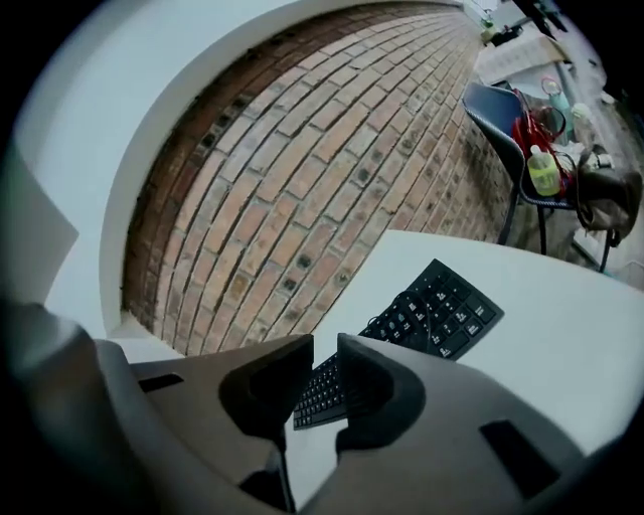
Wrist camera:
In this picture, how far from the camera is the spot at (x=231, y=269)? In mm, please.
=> 443 millimetres.
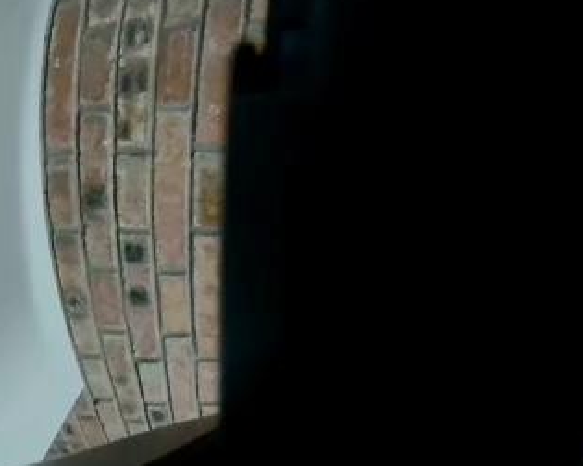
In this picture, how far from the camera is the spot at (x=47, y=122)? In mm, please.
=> 385 millimetres.
